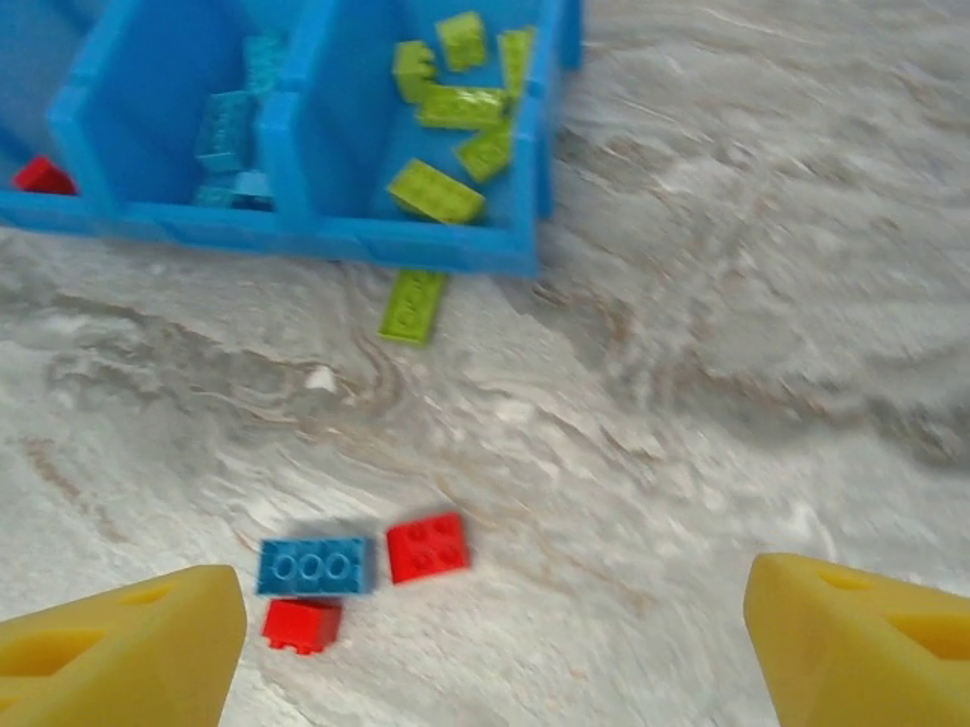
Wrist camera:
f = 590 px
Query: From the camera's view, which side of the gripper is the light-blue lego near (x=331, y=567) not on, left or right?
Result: right
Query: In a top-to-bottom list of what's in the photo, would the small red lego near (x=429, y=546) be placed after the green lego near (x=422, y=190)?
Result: yes
